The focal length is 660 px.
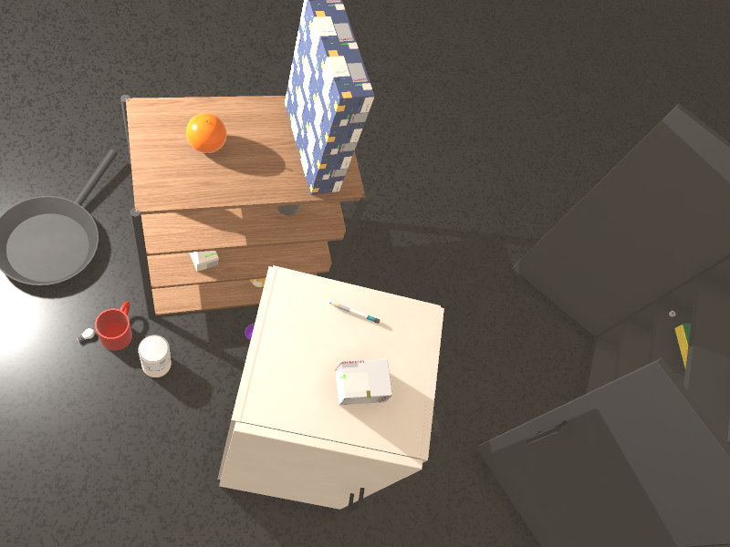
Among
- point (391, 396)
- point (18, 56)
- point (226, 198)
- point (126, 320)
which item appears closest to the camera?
point (391, 396)

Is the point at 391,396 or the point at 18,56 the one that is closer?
the point at 391,396

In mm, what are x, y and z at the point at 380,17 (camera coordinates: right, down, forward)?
(50, -851, 2207)

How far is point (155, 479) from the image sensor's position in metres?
1.468

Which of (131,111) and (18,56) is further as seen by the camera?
(18,56)

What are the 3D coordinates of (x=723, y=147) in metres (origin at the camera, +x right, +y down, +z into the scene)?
(0.678, -0.239, 1.256)

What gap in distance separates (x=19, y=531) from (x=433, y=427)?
3.100 feet

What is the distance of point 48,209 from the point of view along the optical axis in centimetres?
165.4

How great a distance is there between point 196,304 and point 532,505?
937 mm

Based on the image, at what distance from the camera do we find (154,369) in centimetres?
149.8

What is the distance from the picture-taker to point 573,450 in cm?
130.8

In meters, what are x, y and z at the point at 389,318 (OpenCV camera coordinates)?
(0.039, 0.073, 1.069)

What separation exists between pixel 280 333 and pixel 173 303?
0.704m

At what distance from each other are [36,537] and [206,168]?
84.7 cm

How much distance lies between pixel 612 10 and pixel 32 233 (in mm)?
2148

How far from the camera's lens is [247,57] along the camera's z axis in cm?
201.1

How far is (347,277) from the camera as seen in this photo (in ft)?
5.847

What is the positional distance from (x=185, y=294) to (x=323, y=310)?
710 mm

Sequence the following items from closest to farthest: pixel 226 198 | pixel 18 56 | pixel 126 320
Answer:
pixel 226 198 → pixel 126 320 → pixel 18 56

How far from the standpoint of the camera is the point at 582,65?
7.669 feet

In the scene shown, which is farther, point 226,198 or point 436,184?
point 436,184

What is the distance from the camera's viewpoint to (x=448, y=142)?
6.739 ft

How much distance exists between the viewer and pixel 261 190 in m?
1.235
